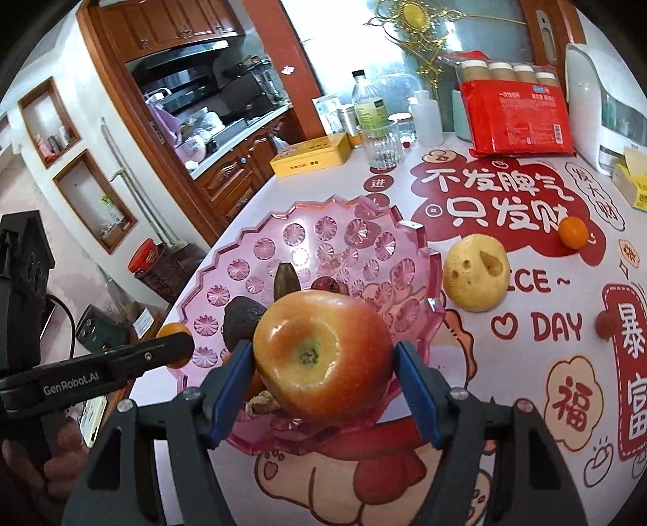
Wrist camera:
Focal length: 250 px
<question>How far is the point at column 261, row 281 from where the picture was taken?
A: 5 cm B: 30 cm C: 9 cm D: 16 cm</question>
<answer>B: 30 cm</answer>
<question>Tell me how far into the scene the point at column 379, row 281 sits, measured from the camera.
A: 24 cm B: 12 cm</question>
<answer>A: 24 cm</answer>
<question>Find the depth of the point at column 535, row 246.
A: 16 cm B: 22 cm C: 31 cm D: 11 cm</question>
<answer>B: 22 cm</answer>
<question>Which object lies further away from the lens, the point at column 152, row 237 or the point at column 494, row 361?
A: the point at column 494, row 361 B: the point at column 152, row 237</question>
<answer>B: the point at column 152, row 237</answer>
<question>Is it the point at column 203, row 245 or the point at column 211, row 106 that's farther from the camera?
A: the point at column 211, row 106 B: the point at column 203, row 245</question>
<answer>A: the point at column 211, row 106</answer>
<question>Q: distance between the point at column 203, row 245 and the point at column 152, row 237?
A: 19 cm B: 34 cm</question>
<answer>B: 34 cm</answer>
